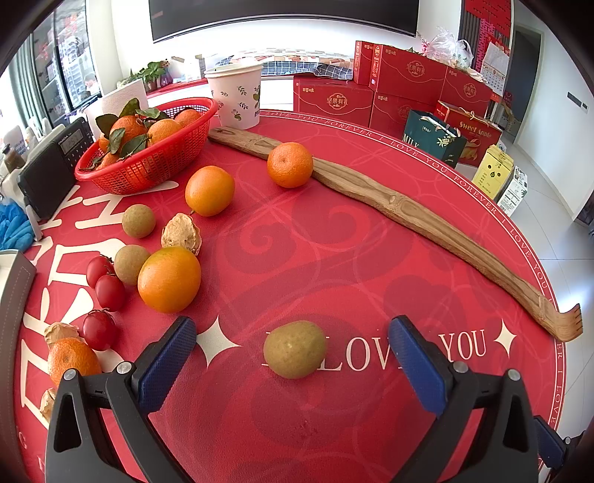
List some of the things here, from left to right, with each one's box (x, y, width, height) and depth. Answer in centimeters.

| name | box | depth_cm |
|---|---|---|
| red plastic basket | [75, 97, 143, 98] | 15.3 |
| red cherry tomato | [95, 274, 30, 38] | 10.4 |
| green-brown round fruit | [114, 244, 36, 41] | 11.0 |
| green-brown round fruit | [122, 204, 34, 35] | 13.3 |
| orange fruit | [137, 246, 64, 67] | 9.7 |
| orange fruit | [148, 119, 34, 27] | 14.2 |
| orange fruit | [185, 165, 50, 52] | 14.1 |
| white paper cup | [205, 61, 57, 68] | 19.6 |
| wooden back scratcher | [209, 127, 374, 215] | 13.7 |
| green-brown round fruit | [264, 321, 63, 58] | 8.4 |
| orange fruit | [267, 142, 46, 46] | 15.2 |
| red gift box | [293, 77, 80, 50] | 96.1 |
| dark green gift bag | [403, 110, 64, 58] | 80.5 |

